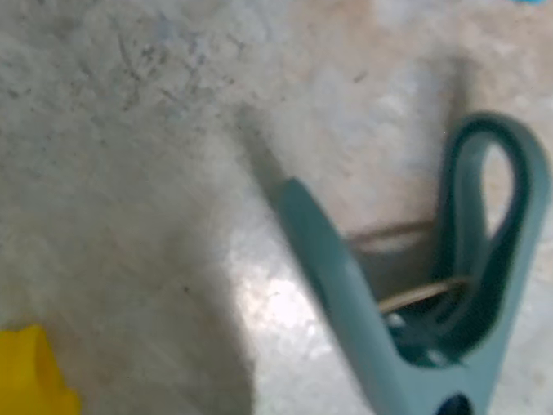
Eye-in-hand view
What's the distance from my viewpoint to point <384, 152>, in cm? 9.3 centimeters
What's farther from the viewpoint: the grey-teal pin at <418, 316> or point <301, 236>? The grey-teal pin at <418, 316>
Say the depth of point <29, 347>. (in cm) 7.9 centimeters
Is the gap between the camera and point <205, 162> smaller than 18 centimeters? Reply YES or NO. YES
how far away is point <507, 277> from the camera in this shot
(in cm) 8.9 centimeters
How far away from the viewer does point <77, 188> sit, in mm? 78 millimeters
